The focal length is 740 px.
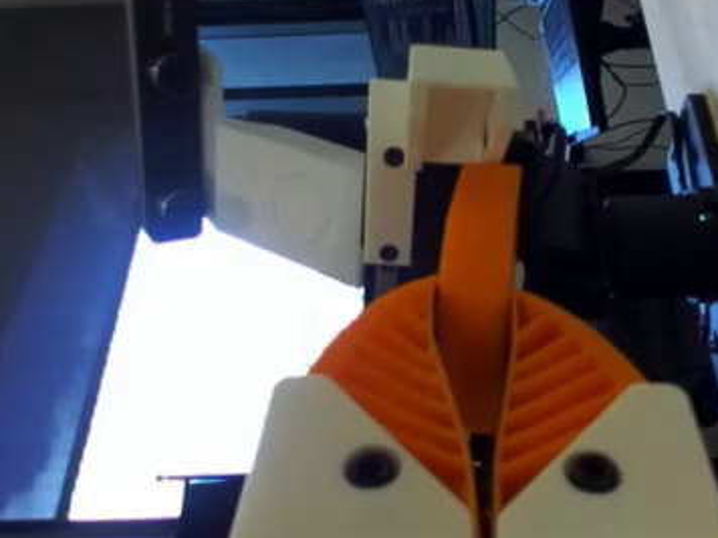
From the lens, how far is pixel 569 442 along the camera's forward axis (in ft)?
0.38

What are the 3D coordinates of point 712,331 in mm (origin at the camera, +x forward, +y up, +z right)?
(402, -36, 203)

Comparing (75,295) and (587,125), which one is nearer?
(587,125)

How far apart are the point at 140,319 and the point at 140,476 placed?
0.39 metres

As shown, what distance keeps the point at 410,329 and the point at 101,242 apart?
200.6 centimetres

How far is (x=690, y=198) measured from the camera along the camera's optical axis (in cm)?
39.7

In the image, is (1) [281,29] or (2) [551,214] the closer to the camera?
(2) [551,214]

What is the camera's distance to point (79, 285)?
6.557ft

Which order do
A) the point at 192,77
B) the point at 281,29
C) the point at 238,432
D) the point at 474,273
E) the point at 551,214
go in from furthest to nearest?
the point at 281,29
the point at 238,432
the point at 551,214
the point at 192,77
the point at 474,273

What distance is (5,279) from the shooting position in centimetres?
202.8

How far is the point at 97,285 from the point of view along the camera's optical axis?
1993mm

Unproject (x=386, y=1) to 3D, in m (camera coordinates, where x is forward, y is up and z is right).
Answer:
(1.505, 0.549, 0.058)

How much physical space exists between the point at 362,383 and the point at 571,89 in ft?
2.94

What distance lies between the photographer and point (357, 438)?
0.12 metres

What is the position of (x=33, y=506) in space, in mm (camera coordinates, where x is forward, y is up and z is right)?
(1817, -549, -740)

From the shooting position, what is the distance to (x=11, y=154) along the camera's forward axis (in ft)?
7.10

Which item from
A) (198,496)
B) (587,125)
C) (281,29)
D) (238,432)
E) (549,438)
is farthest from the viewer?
(281,29)

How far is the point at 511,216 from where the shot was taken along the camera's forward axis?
0.554ft

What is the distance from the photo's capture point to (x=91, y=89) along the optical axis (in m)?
2.21

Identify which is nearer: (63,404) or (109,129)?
(63,404)

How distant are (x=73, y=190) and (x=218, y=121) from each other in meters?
1.90

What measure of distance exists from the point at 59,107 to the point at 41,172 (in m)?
0.20

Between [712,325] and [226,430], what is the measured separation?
1585 mm
